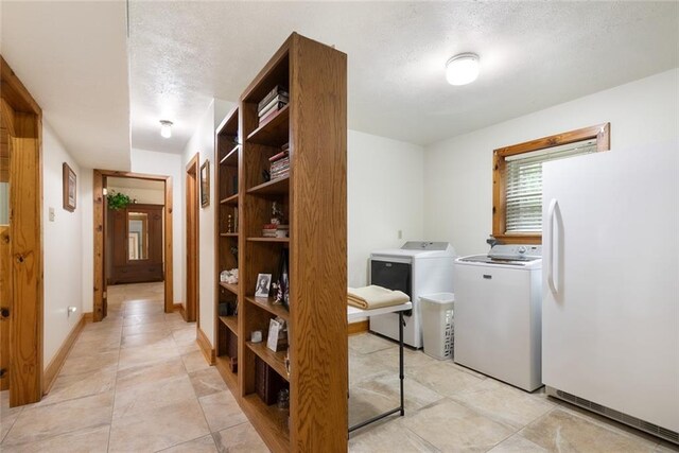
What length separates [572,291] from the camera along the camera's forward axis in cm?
212

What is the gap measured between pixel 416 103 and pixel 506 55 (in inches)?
35.5

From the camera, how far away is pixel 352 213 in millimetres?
3738

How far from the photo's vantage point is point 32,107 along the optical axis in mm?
2021

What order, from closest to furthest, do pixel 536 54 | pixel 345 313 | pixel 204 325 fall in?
pixel 345 313, pixel 536 54, pixel 204 325

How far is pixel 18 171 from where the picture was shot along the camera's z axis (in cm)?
209

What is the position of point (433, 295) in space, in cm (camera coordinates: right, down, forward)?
(97, 71, 330)

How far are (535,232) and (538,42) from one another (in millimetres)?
1759

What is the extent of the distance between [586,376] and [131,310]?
5470 mm

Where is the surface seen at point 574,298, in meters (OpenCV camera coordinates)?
(1.55, 0.48, 2.11)

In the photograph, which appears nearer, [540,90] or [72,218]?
[540,90]

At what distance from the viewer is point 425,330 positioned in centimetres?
316

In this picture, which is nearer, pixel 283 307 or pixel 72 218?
pixel 283 307

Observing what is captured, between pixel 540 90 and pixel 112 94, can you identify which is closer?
pixel 112 94

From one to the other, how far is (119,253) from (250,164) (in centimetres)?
688

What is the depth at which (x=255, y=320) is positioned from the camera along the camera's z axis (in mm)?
2166

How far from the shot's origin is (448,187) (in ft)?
13.1

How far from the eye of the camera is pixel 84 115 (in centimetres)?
234

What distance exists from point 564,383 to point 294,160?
231 cm

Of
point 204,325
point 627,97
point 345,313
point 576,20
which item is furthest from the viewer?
point 204,325

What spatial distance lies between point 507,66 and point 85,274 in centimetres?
519

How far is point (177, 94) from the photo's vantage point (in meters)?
2.70

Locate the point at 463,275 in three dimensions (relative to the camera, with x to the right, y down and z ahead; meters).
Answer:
(1.09, 0.43, 2.81)
